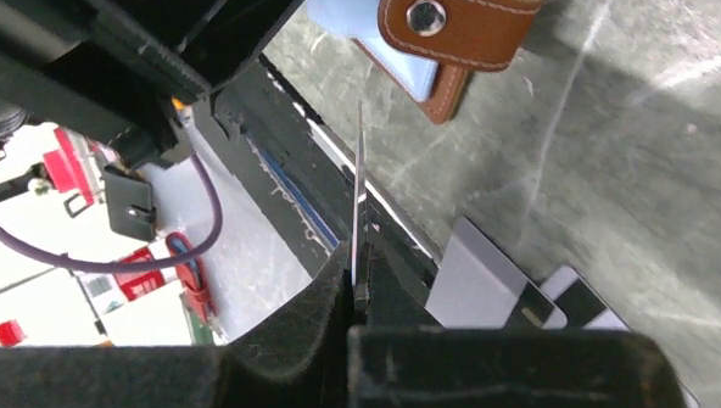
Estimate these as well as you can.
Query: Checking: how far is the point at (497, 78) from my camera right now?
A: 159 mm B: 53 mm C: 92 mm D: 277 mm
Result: A
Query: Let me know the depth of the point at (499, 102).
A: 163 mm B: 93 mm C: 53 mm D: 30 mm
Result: A
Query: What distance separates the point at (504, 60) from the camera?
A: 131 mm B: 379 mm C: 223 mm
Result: A
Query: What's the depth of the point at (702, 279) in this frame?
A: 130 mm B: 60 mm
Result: A
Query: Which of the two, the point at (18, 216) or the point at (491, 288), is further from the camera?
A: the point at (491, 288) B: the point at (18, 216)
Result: B
